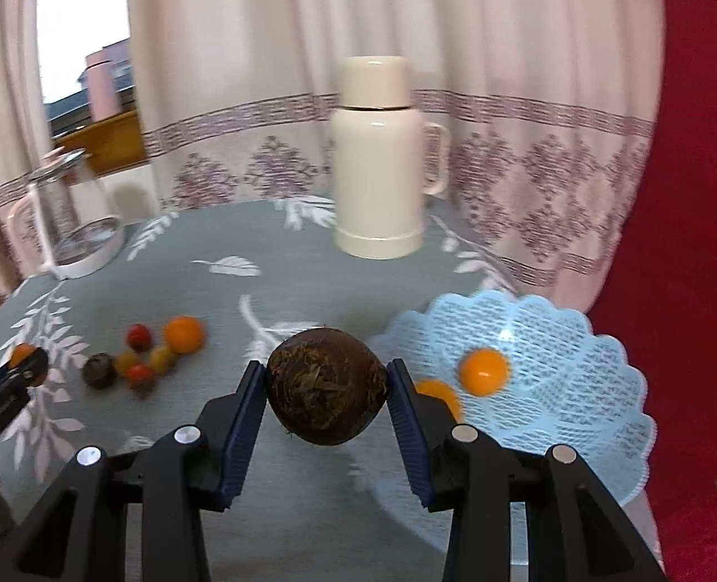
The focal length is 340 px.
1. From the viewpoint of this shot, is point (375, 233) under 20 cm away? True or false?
false
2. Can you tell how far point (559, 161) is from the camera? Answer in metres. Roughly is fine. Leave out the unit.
0.62
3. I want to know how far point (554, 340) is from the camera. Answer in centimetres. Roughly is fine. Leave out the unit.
26
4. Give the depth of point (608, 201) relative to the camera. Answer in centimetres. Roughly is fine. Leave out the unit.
71
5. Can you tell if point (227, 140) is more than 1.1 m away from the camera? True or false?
false
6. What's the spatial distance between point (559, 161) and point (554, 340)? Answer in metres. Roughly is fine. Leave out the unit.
0.55
